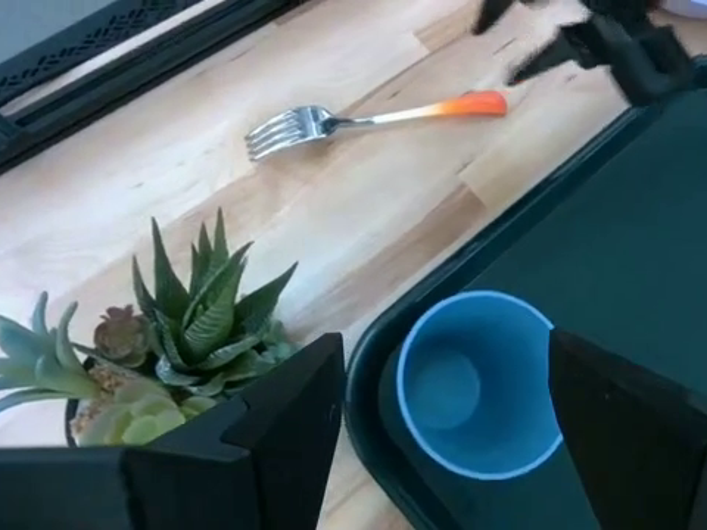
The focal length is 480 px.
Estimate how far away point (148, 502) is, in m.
0.038
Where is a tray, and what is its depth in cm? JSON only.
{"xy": [682, 245], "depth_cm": 36.6}
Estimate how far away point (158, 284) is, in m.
0.232
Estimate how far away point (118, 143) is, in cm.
32.9
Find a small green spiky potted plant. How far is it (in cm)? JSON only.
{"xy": [176, 354], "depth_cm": 21.2}
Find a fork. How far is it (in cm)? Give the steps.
Position in the image: (305, 124)
Edges: (246, 139), (500, 92)
Size in pixels = √((500 − 246)² + (139 − 92)²) = 258 px
Physical size ≈ 19.8 cm
Depth = focal length × physical size / size in pixels = 480 × 19.8 / 258 = 36.8 cm
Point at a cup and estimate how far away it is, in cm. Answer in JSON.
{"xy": [473, 390], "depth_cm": 31.4}
